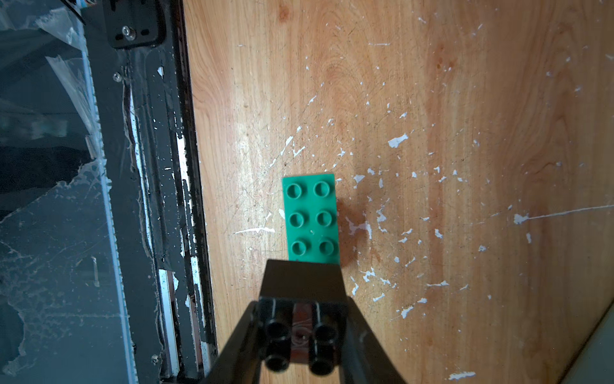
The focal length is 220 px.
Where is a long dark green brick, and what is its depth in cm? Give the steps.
Pixel: (310, 216)
Edges: (285, 222), (337, 219)
Apparent span = sqrt((337 - 285)^2 + (222 - 219)^2) = 52 px
True span: about 3.1 cm
Distance from the camera = focal length * true span / apparent span = 220 * 3.1 / 52 = 13.1 cm
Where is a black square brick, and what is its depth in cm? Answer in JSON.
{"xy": [304, 279], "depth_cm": 8.6}
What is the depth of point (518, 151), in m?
0.212
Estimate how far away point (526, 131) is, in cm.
20.9
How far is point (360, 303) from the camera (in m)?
0.249
